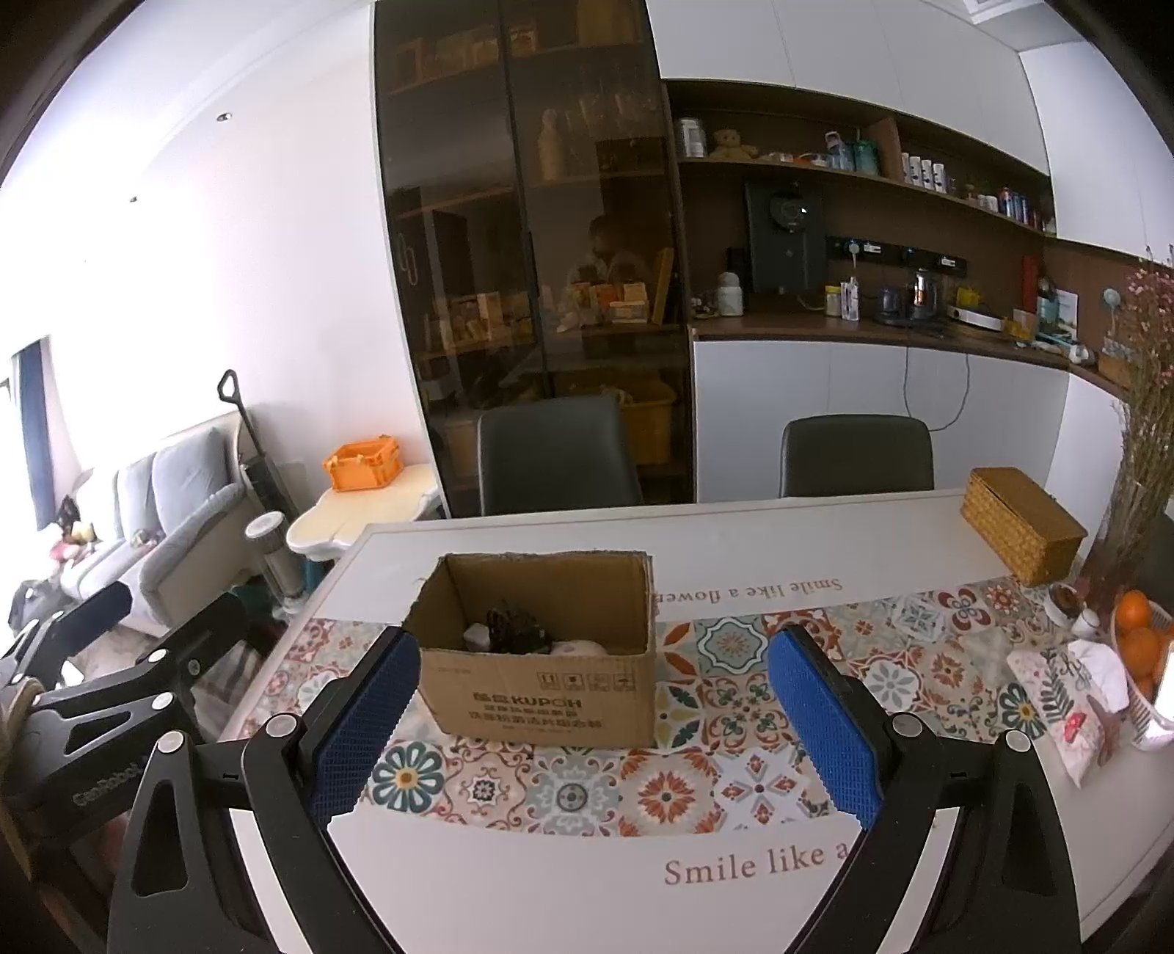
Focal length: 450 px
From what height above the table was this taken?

0.428 m.

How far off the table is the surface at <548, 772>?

0.000 m.

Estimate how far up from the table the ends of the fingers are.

0.333 m.

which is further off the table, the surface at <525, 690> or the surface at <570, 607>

The surface at <525, 690>.

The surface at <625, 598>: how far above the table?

0.091 m.

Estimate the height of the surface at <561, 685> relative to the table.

0.118 m.

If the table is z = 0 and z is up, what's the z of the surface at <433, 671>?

0.121 m.

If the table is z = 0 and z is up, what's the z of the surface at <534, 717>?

0.064 m.

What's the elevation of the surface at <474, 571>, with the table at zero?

0.130 m.

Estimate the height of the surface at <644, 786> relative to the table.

0.000 m.

